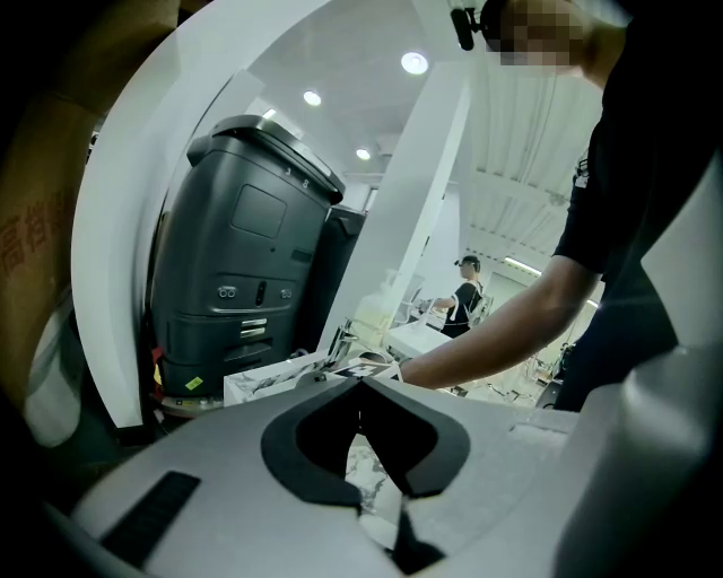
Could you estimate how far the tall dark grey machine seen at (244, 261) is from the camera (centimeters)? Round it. 45 cm
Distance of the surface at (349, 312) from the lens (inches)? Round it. 30 in
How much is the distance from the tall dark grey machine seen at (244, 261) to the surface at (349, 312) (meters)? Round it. 0.47 m
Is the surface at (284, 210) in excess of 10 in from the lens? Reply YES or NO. YES
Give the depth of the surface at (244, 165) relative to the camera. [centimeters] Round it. 34 cm
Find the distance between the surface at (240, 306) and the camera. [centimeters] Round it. 48 cm
